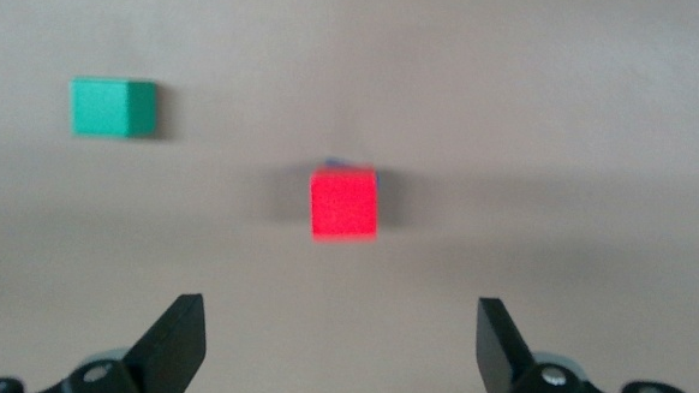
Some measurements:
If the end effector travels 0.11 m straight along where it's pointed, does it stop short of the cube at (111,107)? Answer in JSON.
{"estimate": true}

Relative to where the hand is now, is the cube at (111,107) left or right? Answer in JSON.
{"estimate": "left"}

